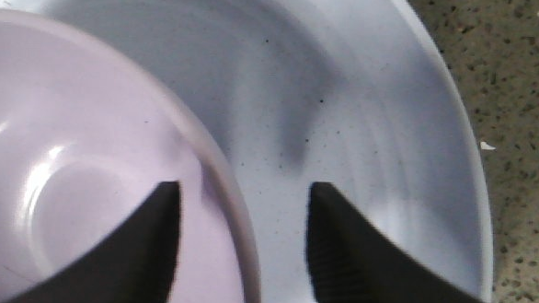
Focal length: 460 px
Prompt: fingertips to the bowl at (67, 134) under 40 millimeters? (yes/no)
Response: No

